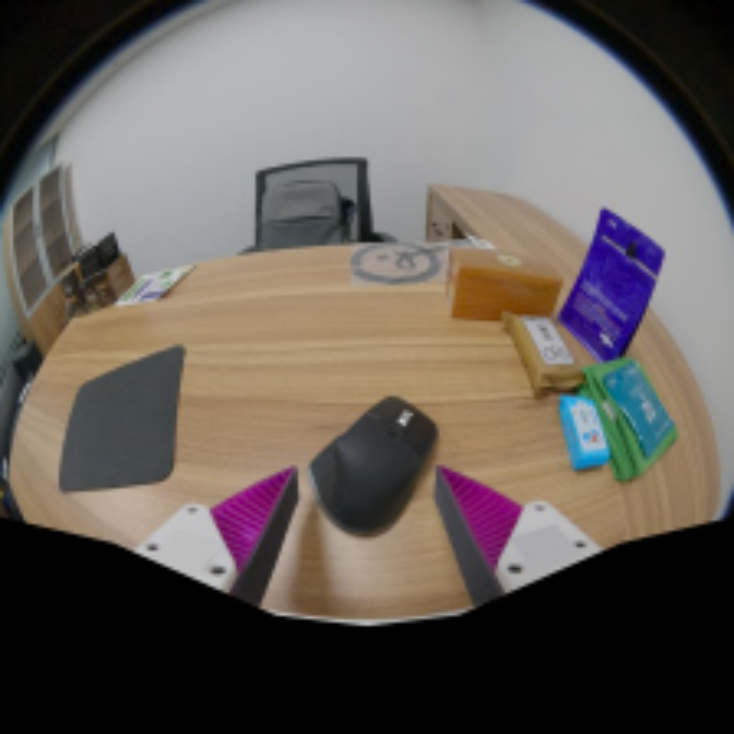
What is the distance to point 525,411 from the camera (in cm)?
25.9

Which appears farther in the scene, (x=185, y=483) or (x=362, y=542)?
(x=185, y=483)

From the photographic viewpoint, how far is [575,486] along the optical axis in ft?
0.640

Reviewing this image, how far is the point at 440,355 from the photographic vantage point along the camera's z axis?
0.318 m

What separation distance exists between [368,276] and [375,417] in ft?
0.971

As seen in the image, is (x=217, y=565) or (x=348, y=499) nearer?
(x=217, y=565)

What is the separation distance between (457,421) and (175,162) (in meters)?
2.061

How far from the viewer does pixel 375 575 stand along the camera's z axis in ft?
0.541

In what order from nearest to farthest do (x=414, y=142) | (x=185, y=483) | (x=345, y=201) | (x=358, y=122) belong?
(x=185, y=483)
(x=345, y=201)
(x=358, y=122)
(x=414, y=142)

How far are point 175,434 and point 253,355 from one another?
5.27 inches

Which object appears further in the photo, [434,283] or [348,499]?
[434,283]

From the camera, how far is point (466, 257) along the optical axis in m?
0.329

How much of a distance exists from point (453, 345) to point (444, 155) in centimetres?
147.0

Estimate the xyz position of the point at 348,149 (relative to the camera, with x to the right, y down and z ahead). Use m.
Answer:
(-0.100, -1.168, 1.216)

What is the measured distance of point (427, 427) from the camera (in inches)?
8.93

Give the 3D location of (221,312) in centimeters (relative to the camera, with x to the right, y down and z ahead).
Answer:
(-22.5, -8.1, 39.7)

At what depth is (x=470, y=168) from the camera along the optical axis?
1.248 meters

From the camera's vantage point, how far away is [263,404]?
0.276m

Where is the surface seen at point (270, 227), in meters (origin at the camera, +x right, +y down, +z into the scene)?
(-0.319, -0.453, 0.828)

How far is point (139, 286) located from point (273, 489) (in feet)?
2.286

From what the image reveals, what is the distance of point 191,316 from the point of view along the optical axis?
1.303ft

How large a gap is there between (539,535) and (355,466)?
0.421 ft

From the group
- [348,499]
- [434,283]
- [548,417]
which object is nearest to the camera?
[348,499]
